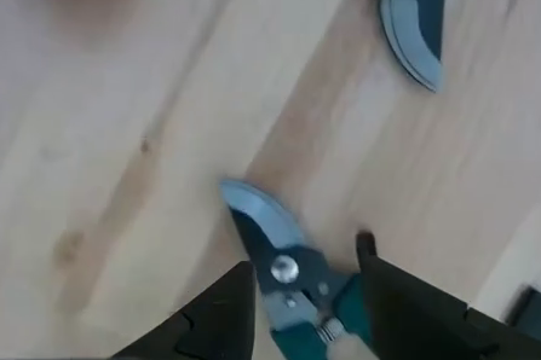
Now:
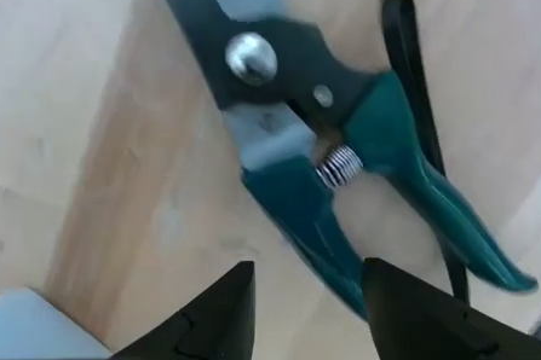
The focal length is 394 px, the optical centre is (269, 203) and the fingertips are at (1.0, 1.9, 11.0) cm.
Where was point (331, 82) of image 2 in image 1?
[328, 280]
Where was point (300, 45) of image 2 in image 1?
[311, 261]
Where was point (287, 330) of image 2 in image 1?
out of view
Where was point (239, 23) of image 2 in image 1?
[279, 250]
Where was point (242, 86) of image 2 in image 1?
[277, 283]
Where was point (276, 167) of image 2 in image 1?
[293, 329]
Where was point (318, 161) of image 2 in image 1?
[318, 325]
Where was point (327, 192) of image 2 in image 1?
[322, 345]
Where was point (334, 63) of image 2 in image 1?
[330, 270]
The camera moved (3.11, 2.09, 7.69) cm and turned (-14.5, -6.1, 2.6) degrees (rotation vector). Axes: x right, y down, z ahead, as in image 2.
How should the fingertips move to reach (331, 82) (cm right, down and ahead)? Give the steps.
In image 1: (328, 280)
Lens distortion: small
Corrected for the turn = (328, 280) rotated by (14.5, 6.1, -2.6) degrees = (372, 176)
Disparity in y = 176 - 82 = 94 px
Pixels from centre = 176 - 203 = -27 px
Depth = (focal length * move down - pixels from centre * move ahead) / disparity = (394 * 2.09 - (-27) * 7.69) / 94 = (823.46 - (-207.63)) / 94 = 1031.09 / 94 = 11.0 cm
Right of the camera = (x - centre x) * depth / focal length = (331 - 269) * 11.0 / 394 = 1.7 cm
Down from the camera = (y - centre y) * depth / focal length = (82 - 203) * 11.0 / 394 = -3.4 cm
From the fingertips = (right, down, depth) - fingertips = (1.7, -3.4, 11.0) - (1.0, 1.9, 11.0) = (0.7, -5.3, 0.0) cm
Would the fingertips close on that exact spot? no
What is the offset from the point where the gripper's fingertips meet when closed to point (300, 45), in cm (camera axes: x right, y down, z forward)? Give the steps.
In image 1: (311, 261)
Lens distortion: small
Corrected for the turn = (311, 261) rotated by (14.5, 6.1, -2.6) degrees = (354, 158)
Disparity in y = 158 - 45 = 113 px
Pixels from centre = 158 - 203 = -45 px
Depth = (focal length * move down - pixels from centre * move ahead) / disparity = (394 * 2.09 - (-45) * 7.69) / 113 = (823.46 - (-346.05)) / 113 = 1169.51 / 113 = 10.3 cm
Right of the camera = (x - centre x) * depth / focal length = (300 - 269) * 10.3 / 394 = 0.8 cm
Down from the camera = (y - centre y) * depth / focal length = (45 - 203) * 10.3 / 394 = -4.1 cm
From the fingertips = (right, down, depth) - fingertips = (0.8, -4.1, 10.3) - (1.0, 1.9, 11.0) = (-0.2, -6.0, -0.7) cm
Would the fingertips close on that exact spot? no
